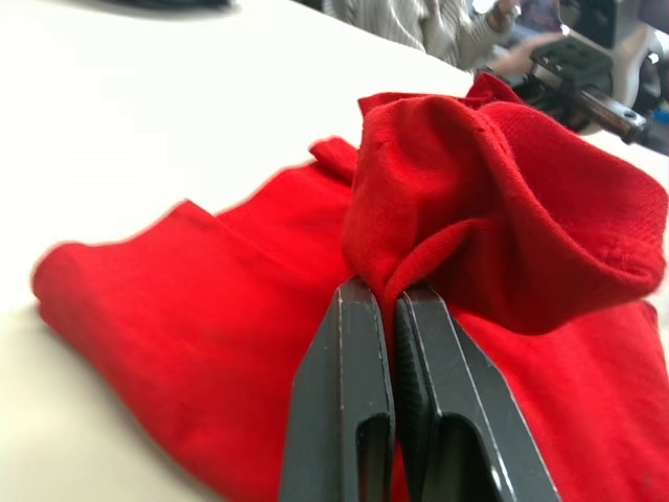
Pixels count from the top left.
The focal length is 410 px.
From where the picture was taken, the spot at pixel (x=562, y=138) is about 0.088m away.
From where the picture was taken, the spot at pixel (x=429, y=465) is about 0.062m away.
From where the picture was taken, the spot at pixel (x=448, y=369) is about 0.064m away.
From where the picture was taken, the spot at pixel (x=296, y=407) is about 0.060m away.
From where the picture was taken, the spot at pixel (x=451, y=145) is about 0.088m away.
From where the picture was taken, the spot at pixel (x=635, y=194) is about 0.083m away.
